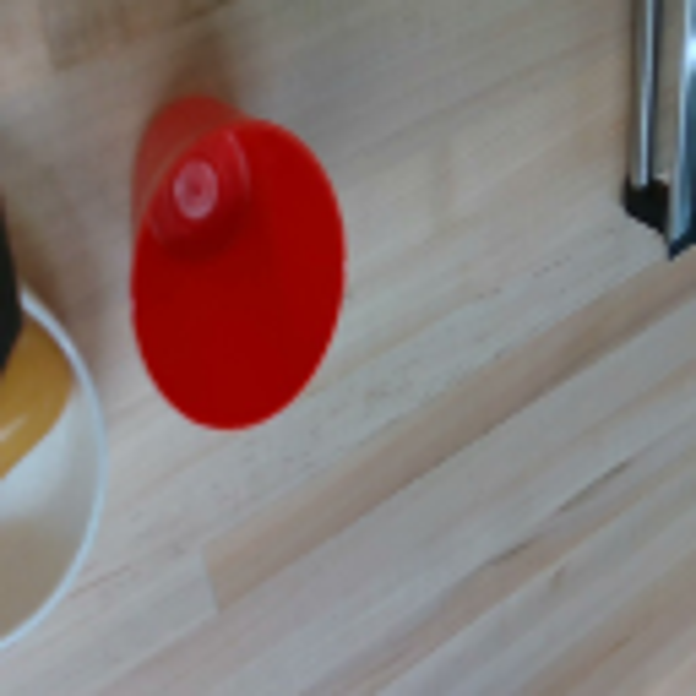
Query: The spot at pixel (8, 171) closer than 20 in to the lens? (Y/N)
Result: Y.
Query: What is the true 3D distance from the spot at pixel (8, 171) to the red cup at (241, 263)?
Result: About 3.7 in.
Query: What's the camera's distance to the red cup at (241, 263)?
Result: About 11.7 in.
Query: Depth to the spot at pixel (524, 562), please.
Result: About 17.9 in.
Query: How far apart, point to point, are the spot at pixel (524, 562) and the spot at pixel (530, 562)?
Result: About 0.2 in.
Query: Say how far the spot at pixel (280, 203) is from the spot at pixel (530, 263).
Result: About 6.4 in.
